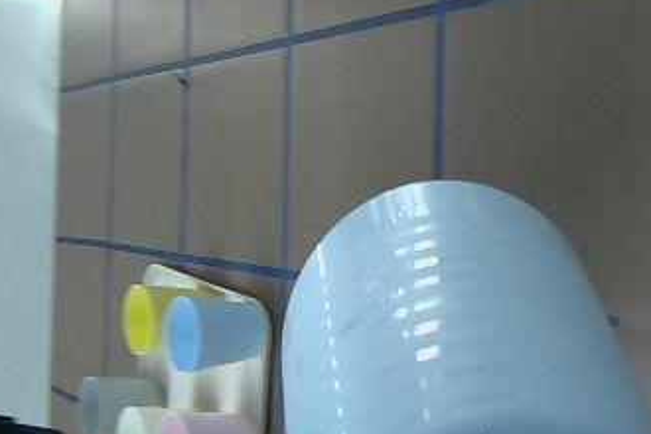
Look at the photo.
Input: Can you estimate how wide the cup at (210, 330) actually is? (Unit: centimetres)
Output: About 6.2 cm
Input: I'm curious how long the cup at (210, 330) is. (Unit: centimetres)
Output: About 10.0 cm
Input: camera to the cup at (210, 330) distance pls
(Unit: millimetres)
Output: About 901 mm
